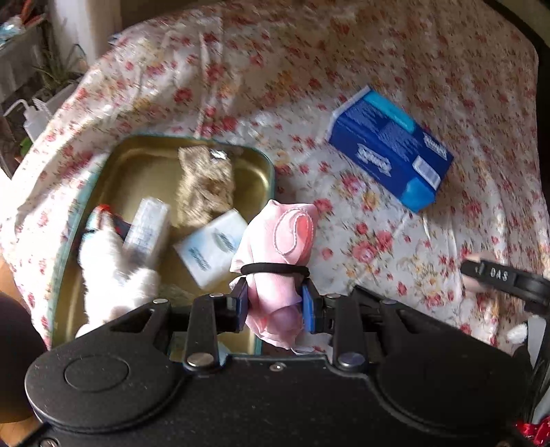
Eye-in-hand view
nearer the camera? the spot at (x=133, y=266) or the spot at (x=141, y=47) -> The spot at (x=133, y=266)
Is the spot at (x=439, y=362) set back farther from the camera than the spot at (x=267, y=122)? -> Nope
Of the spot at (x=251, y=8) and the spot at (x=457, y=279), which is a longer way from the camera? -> The spot at (x=251, y=8)
